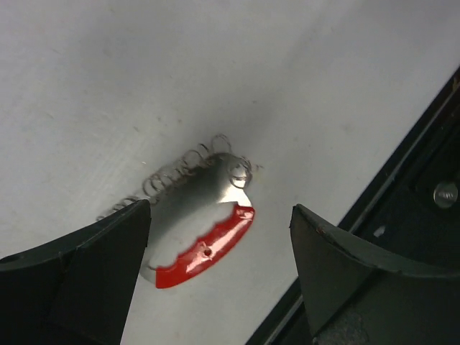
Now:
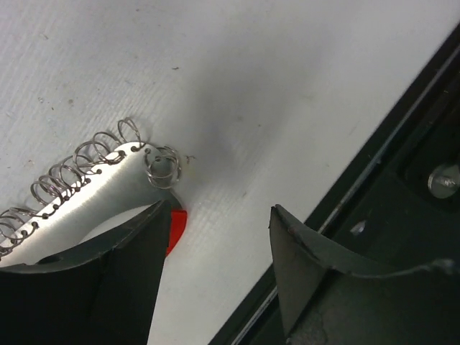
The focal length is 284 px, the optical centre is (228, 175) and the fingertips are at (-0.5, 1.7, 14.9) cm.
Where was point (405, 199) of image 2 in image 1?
[416, 209]
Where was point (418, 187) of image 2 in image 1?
[425, 199]
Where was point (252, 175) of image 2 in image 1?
[302, 183]
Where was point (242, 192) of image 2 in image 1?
[294, 196]
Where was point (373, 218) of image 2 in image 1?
[391, 223]
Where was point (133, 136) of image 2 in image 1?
[220, 148]
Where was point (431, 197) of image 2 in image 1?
[435, 207]
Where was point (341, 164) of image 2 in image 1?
[366, 180]
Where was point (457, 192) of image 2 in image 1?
[455, 203]
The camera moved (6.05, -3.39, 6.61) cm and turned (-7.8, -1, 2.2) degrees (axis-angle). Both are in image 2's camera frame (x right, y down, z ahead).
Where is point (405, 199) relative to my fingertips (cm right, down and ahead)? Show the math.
Match in image 1: (416, 209)
Lens distortion: small
With the camera's turn undone = (416, 209) rotated by (7.8, 1, -2.2) degrees = (423, 163)
Shift in y = 163 - 199 = -36 px
Pixels from centre = 163 - 175 = -12 px
Depth = (focal length · move down - pixels from centre · move ahead) / shift = (284 · (-3.39) - (-12) · 6.61) / (-36) = (-962.76 - (-79.32)) / (-36) = -883.44 / (-36) = 24.5 cm
Right of the camera ≈ 15.5 cm
Down from the camera ≈ 2.1 cm
Offset = (right, down, depth) - fingertips = (15.5, 2.1, 24.5) - (-0.5, 1.7, 14.9) = (16.0, 0.4, 9.6) cm
Between the fingers? no
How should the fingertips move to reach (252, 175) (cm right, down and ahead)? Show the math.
Match in image 1: (302, 183)
Lens distortion: small
With the camera's turn undone = (302, 183) rotated by (7.8, 1, -2.2) degrees = (307, 141)
Shift in x = 307 - 252 = 55 px
Pixels from centre = 307 - 228 = 79 px
Depth = (focal length · move right - pixels from centre · move ahead) / shift = (284 · 6.05 - 79 · 6.61) / 55 = (1718.2 - 522.19) / 55 = 1196.01 / 55 = 21.7 cm
Right of the camera = (x - centre x) · depth / focal length = (252 - 228) · 21.7 / 284 = 1.8 cm
Down from the camera = (y - centre y) · depth / focal length = (175 - 175) · 21.7 / 284 = 0.0 cm
Offset = (right, down, depth) - fingertips = (1.8, 0.0, 21.7) - (-0.5, 1.7, 14.9) = (2.3, -1.7, 6.8) cm
Between the fingers? no
